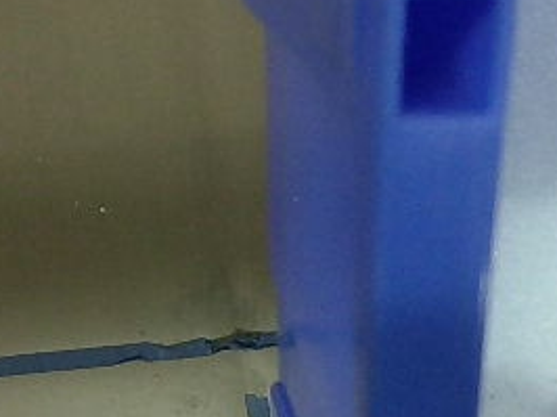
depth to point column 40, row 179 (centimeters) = 41
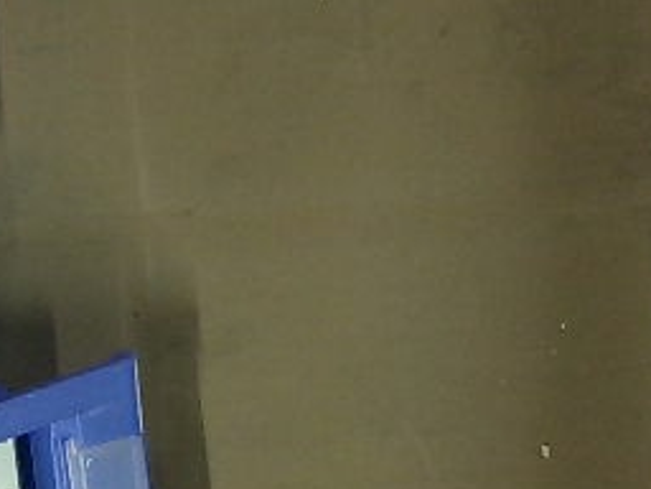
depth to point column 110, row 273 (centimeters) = 45
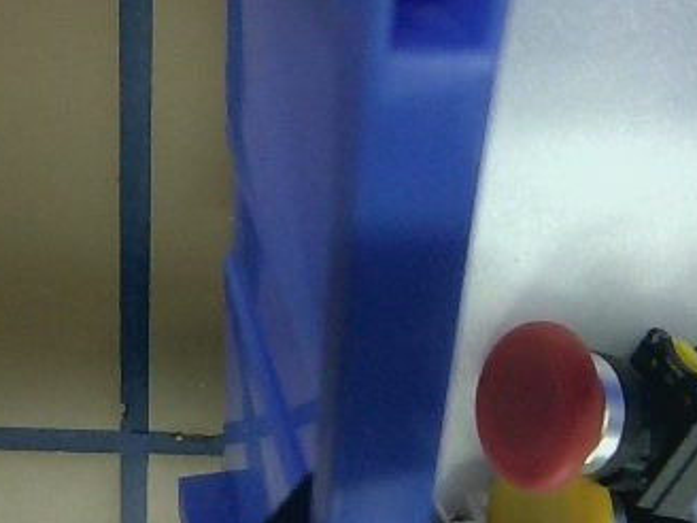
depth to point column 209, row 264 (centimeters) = 34
